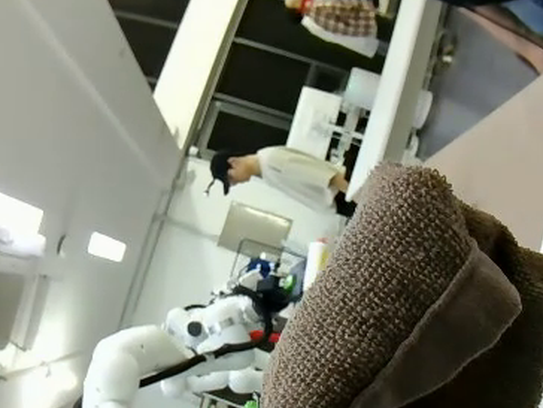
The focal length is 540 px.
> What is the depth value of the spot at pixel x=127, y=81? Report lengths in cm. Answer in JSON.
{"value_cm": 410.0}
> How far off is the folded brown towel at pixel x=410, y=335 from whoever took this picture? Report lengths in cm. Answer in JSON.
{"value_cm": 10.9}
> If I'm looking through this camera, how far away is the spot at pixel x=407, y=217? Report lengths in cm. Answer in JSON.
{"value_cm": 11.2}
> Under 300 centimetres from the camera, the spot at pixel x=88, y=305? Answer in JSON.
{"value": false}
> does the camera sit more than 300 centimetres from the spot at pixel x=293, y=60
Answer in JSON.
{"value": true}
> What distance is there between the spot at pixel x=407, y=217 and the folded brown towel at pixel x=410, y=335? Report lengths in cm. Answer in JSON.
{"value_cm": 2.5}
